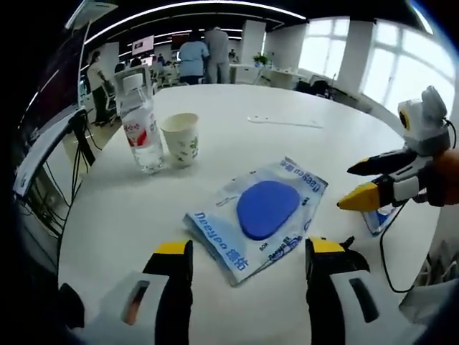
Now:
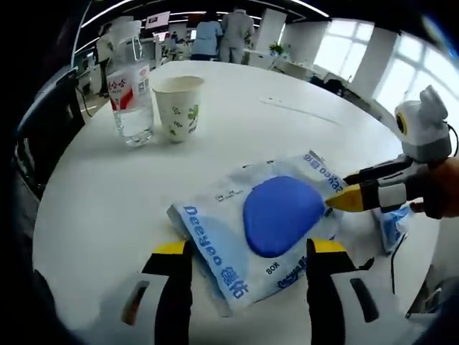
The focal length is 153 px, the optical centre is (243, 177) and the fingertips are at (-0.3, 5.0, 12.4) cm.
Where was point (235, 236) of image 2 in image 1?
[234, 228]
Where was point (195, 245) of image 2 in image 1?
[205, 238]
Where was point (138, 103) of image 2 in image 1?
[151, 140]
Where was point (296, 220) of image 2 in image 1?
[278, 210]
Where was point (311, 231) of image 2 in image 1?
[292, 218]
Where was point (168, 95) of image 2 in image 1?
[173, 133]
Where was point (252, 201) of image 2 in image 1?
[243, 202]
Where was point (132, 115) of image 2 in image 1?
[147, 149]
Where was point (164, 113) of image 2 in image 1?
[172, 146]
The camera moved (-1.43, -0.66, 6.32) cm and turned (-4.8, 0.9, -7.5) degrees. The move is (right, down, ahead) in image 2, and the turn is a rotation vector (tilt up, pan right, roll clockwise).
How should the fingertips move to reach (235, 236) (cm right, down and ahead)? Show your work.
In image 1: (234, 228)
Lens distortion: small
With the camera's turn undone = (234, 228) rotated by (4.8, -0.9, 7.5) degrees = (226, 212)
Disparity in y = 212 - 236 = -24 px
Pixels from centre = 212 - 177 = 35 px
Depth = (focal length · move down - pixels from centre · move ahead) / disparity = (153 · (-0.66) - 35 · 6.32) / (-24) = (-100.98 - 221.2) / (-24) = -322.18 / (-24) = 13.4 cm
Right of the camera ≈ -0.8 cm
Down from the camera ≈ 5.5 cm
From the fingertips = (right, down, depth) - fingertips = (-0.8, 5.5, 13.4) - (-0.3, 5.0, 12.4) = (-0.5, 0.5, 1.0) cm
Would closing now pinch that exact spot? maybe
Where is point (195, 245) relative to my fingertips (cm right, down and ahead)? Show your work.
In image 1: (205, 238)
Lens distortion: too large to triangulate
Depth ≈ 12.1 cm
Right of the camera ≈ -4.3 cm
Down from the camera ≈ 6.0 cm
From the fingertips = (right, down, depth) - fingertips = (-4.3, 6.0, 12.1) - (-0.3, 5.0, 12.4) = (-4.0, 1.0, -0.3) cm
Would closing now pinch that exact spot? maybe
